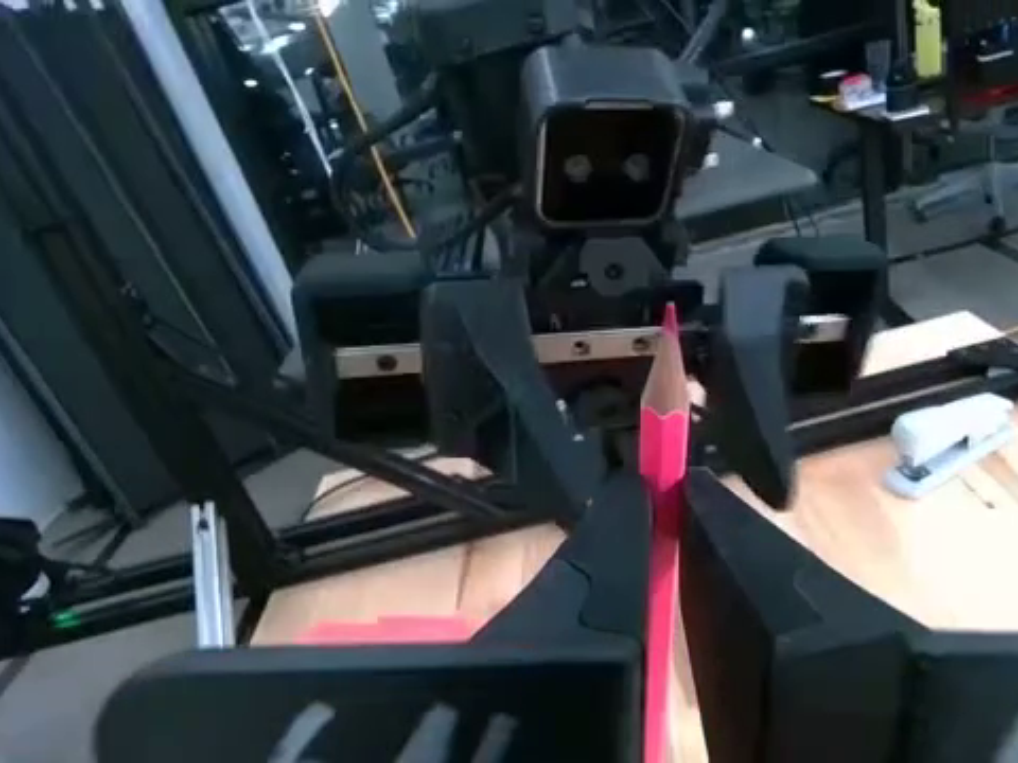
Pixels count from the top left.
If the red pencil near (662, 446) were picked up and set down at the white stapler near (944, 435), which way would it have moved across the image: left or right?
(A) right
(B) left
(A) right

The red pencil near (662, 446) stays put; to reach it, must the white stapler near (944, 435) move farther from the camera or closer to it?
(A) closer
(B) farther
(A) closer

